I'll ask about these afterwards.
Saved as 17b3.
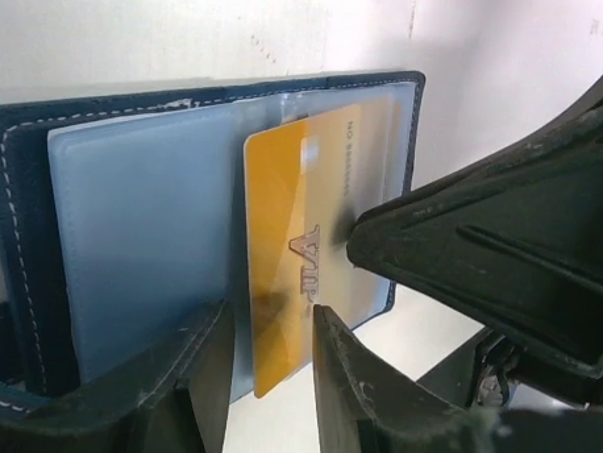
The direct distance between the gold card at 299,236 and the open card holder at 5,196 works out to 9 centimetres.
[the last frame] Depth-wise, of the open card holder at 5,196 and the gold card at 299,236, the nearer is the open card holder.
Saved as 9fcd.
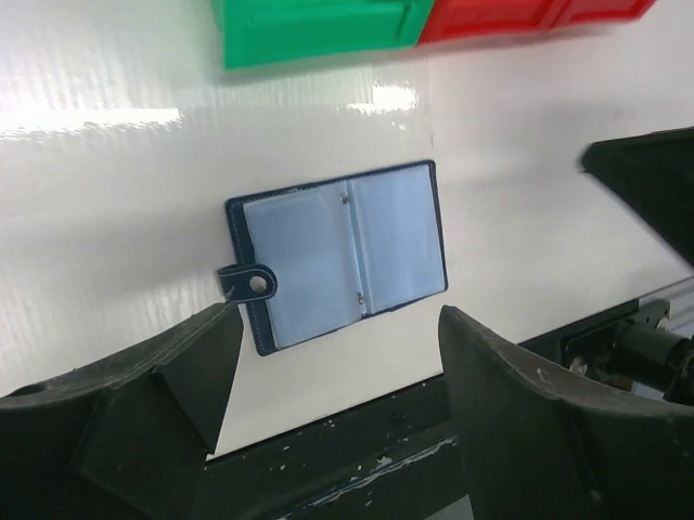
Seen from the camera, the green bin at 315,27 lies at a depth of 22 centimetres.
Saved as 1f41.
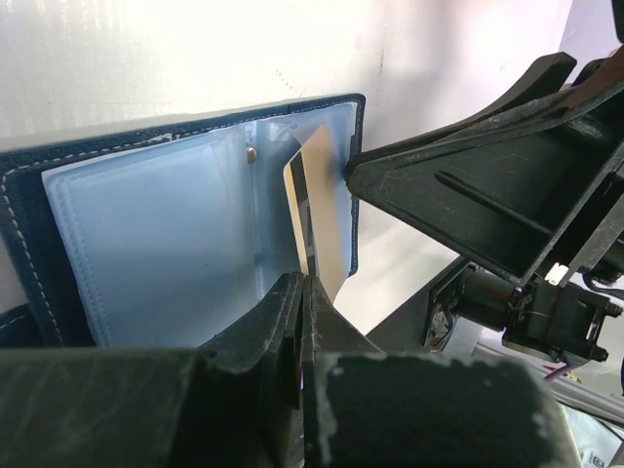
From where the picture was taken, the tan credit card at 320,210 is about 17 centimetres away.
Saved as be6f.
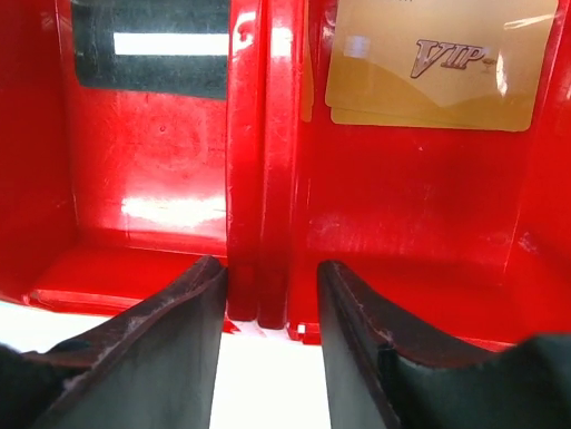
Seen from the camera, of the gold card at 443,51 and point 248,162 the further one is the gold card at 443,51.
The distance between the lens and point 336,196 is 21 centimetres.
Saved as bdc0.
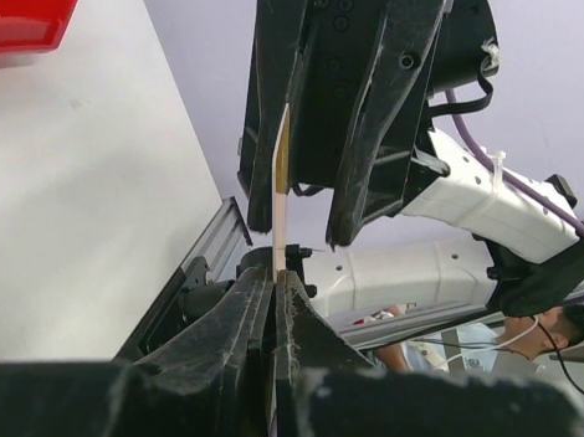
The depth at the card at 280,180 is 16 centimetres.
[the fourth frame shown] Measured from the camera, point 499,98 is 19 centimetres away.
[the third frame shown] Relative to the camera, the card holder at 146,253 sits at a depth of 11 centimetres.
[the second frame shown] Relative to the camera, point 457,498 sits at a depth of 39 centimetres.
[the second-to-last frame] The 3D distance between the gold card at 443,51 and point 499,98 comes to 3 centimetres.
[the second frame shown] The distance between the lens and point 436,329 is 35 centimetres.
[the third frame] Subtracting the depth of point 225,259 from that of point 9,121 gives -6 centimetres.
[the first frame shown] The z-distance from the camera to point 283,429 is 21 centimetres.
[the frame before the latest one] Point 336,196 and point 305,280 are 4 centimetres apart.
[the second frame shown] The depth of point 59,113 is 21 centimetres.
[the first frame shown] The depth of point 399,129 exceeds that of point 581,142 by 5 centimetres.
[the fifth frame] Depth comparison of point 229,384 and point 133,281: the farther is point 133,281.
